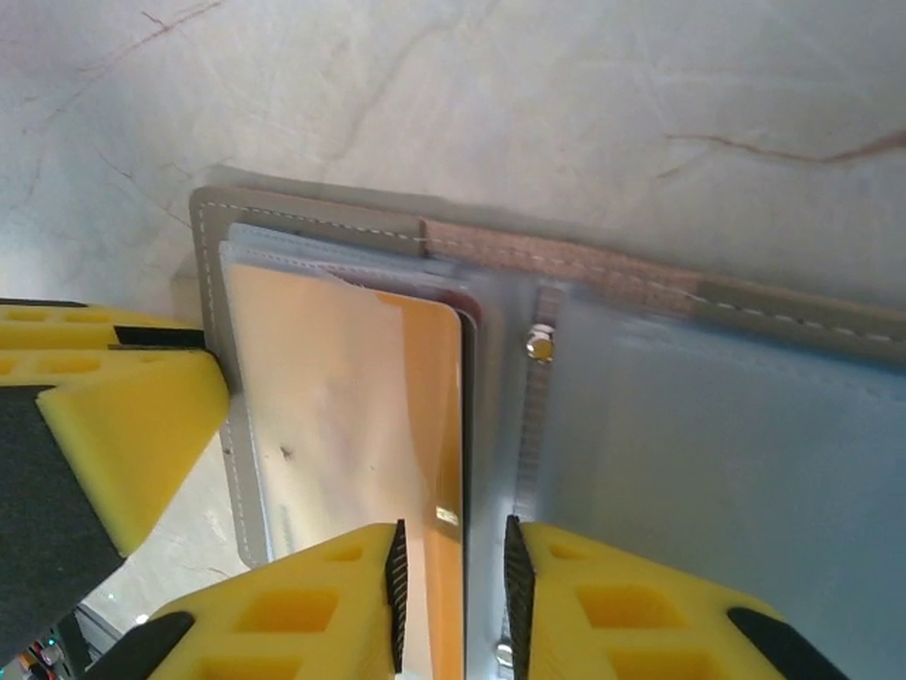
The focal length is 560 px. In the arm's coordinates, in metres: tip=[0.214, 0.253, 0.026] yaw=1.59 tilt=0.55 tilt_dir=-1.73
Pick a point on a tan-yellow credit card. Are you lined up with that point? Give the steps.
Tan-yellow credit card: pixel (350, 367)
Spot straight below the gripper: (493, 507)
Error right in the picture: about -0.029 m
Error up in the picture: about 0.024 m
Picture right, in the arm's axes = (cos(yaw), sin(yaw)) = (cos(1.59), sin(1.59)) = (-0.019, 1.000)
Picture up, in the arm's axes = (-sin(yaw), cos(yaw)) = (-1.000, -0.019)
Move = error right * picture right + error up * picture up = -0.029 * (-0.019, 1.000) + 0.024 * (-1.000, -0.019) = (-0.023, -0.029) m
New position = tip + move = (0.214, 0.253) + (-0.023, -0.029) = (0.191, 0.224) m
Length of the move = sqrt((-0.023)^2 + (-0.029)^2) = 0.037 m
Lined up (within 0.02 m)? 0.037 >= 0.02, so no
